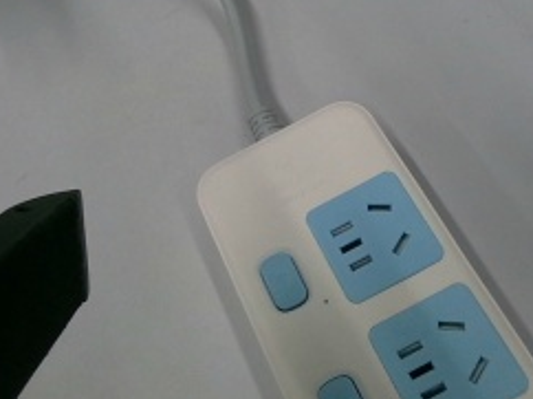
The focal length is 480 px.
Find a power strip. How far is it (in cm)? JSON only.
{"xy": [362, 278], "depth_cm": 15.2}
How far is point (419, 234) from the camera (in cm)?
15.4
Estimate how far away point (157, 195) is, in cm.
21.0
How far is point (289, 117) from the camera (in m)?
0.211
